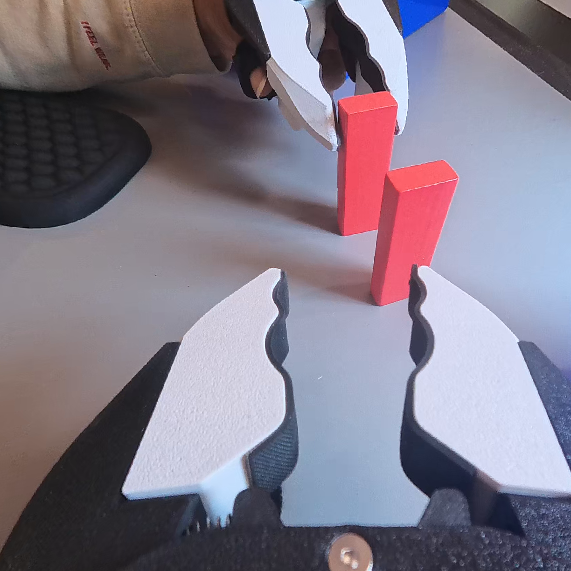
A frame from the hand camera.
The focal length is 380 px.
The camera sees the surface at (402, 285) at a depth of 21.1 centimetres.
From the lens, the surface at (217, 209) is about 29.0 centimetres away.
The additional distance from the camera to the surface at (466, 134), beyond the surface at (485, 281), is 9.2 centimetres.
